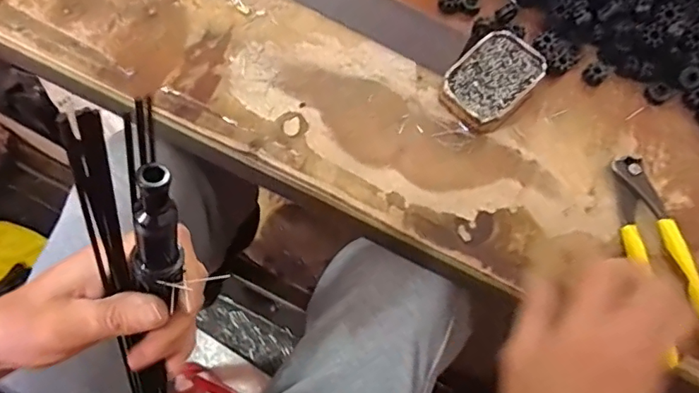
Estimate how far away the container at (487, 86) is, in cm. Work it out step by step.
Opposite edges: (526, 42), (457, 117)
Actual size: about 8.7 cm
Size in pixels = sqrt((526 - 457)^2 + (117 - 42)^2) = 102 px
Focal length: about 520 px
Distance = focal length * actual size / size in pixels = 520 * 8.7 / 102 = 44.4 cm
